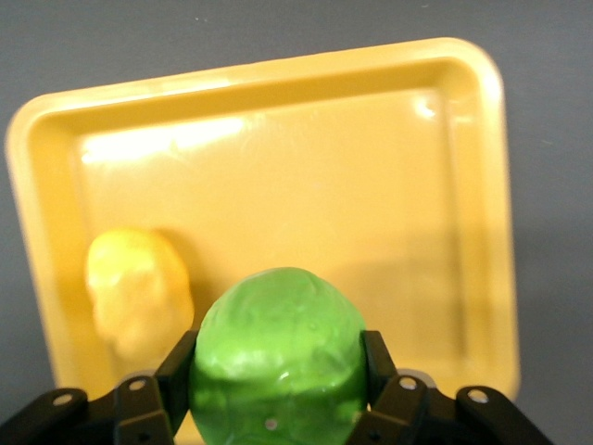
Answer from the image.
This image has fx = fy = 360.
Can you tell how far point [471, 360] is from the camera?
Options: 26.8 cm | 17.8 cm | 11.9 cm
26.8 cm
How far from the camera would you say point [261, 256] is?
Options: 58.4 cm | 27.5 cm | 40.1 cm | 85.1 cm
27.5 cm
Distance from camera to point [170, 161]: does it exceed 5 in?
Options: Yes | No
Yes
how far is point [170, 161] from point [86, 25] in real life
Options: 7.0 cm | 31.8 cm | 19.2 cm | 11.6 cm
11.6 cm
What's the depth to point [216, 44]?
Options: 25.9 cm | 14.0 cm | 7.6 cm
25.9 cm
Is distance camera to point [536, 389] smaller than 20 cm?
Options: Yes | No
No
